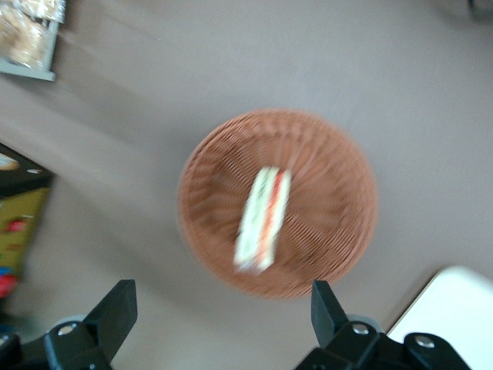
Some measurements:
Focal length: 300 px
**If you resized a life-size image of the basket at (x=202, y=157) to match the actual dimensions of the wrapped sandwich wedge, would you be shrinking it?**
Yes

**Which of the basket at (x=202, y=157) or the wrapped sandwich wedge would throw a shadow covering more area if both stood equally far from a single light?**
The basket

